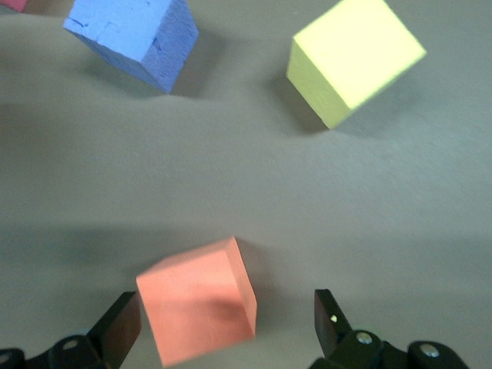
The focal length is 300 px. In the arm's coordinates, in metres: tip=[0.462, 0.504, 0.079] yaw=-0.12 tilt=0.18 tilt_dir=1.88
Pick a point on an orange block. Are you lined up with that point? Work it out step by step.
Orange block: at (197, 294)
Spot straight below the gripper: (233, 282)
Gap right in the image ≈ -0.023 m
Gap up in the image ≈ -0.007 m
Image right, in the arm's axes = (cos(yaw), sin(yaw)) = (cos(-0.12), sin(-0.12)) = (0.993, -0.120)
Image up, in the arm's axes = (-sin(yaw), cos(yaw)) = (0.120, 0.993)
Move = gap right · image right + gap up · image up = -0.023 · (0.993, -0.120) + (-0.007) · (0.120, 0.993) = (-0.024, -0.004) m
Target = tip + move = (0.462, 0.504) + (-0.024, -0.004) = (0.438, 0.500) m
Distance to move = √((-0.024)² + (-0.004)²) = 0.024 m
Lined up (within 0.02 m)? 0.024 ≥ 0.02, so no
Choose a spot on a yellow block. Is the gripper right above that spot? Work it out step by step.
Yellow block: at (349, 54)
Spot straight below the gripper: (233, 282)
Gap right in the image ≈ 0.076 m
Gap up in the image ≈ 0.141 m
Image right, in the arm's axes = (cos(yaw), sin(yaw)) = (cos(-0.12), sin(-0.12)) = (0.993, -0.120)
Image up, in the arm's axes = (-sin(yaw), cos(yaw)) = (0.120, 0.993)
Move = gap right · image right + gap up · image up = 0.076 · (0.993, -0.120) + 0.141 · (0.120, 0.993) = (0.092, 0.131) m
Target = tip + move = (0.462, 0.504) + (0.092, 0.131) = (0.554, 0.635) m
Distance to move = √(0.092² + 0.131²) = 0.160 m
Lined up (within 0.02 m)? 0.160 ≥ 0.02, so no
